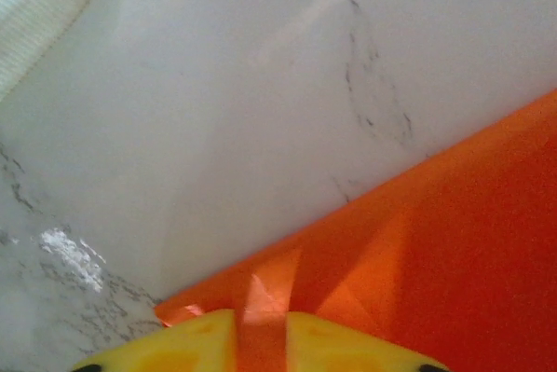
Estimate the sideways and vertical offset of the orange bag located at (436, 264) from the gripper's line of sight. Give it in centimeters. Move 4.5 centimetres right and 1.4 centimetres up to align with the orange bag.
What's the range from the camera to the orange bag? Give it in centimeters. 9.4 centimetres.
